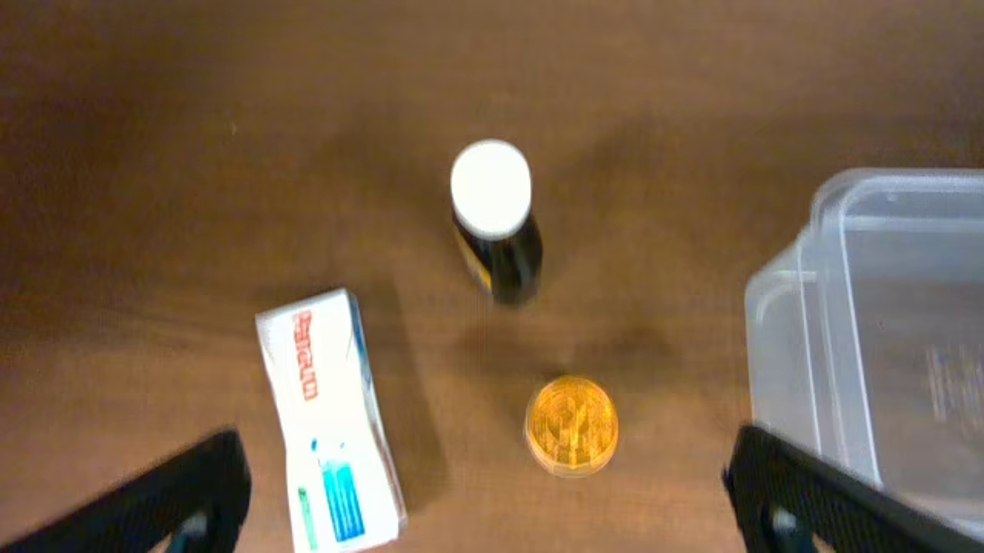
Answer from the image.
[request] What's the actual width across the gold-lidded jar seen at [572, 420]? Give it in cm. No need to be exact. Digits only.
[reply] 4
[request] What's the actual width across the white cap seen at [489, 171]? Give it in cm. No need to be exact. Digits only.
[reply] 3
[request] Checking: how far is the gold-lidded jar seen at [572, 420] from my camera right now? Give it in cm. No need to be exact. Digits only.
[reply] 21
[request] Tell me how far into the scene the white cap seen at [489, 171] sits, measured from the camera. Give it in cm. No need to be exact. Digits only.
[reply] 19
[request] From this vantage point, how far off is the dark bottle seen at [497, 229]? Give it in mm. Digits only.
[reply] 193
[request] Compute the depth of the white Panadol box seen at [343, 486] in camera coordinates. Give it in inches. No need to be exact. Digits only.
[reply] 9
